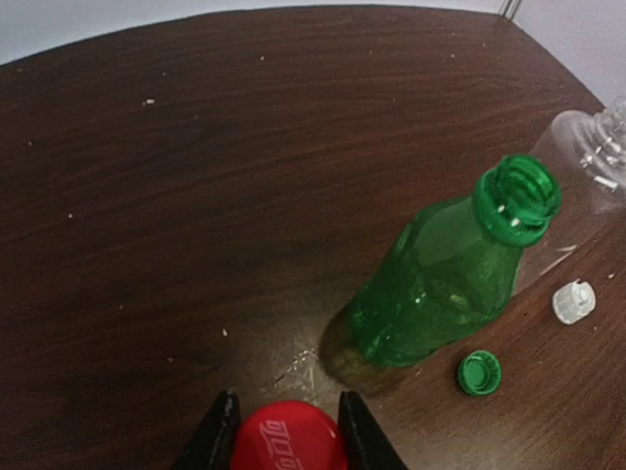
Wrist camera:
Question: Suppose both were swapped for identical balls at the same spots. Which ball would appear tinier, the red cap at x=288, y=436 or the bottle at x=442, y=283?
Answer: the bottle

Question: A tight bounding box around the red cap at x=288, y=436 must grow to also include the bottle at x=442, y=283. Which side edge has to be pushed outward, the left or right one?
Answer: right

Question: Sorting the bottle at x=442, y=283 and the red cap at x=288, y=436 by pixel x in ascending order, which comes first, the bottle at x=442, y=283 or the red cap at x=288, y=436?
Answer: the red cap

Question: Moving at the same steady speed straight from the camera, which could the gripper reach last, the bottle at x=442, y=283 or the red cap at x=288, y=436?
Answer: the bottle

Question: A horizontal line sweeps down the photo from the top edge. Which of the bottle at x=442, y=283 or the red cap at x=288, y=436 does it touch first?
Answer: the bottle

